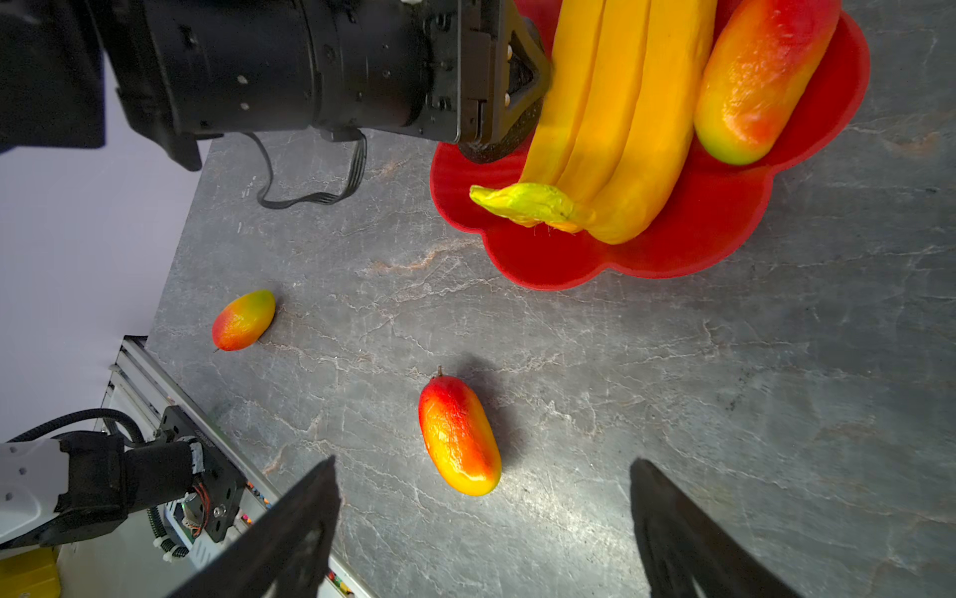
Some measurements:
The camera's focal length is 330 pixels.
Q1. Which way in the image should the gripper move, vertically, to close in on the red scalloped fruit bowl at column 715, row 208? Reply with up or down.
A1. Up.

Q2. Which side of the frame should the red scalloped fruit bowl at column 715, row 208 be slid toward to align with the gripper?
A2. Left.

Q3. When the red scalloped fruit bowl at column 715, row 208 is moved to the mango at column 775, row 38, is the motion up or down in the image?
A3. Up.

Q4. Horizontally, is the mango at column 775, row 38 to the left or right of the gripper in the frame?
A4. Right.

